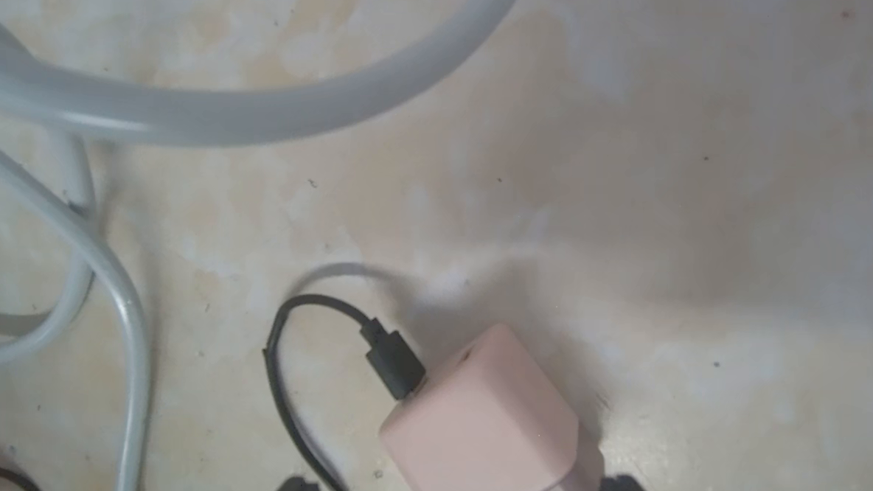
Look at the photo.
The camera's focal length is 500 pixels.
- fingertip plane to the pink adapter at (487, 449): 1.5 cm
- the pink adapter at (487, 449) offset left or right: right by 0.6 cm
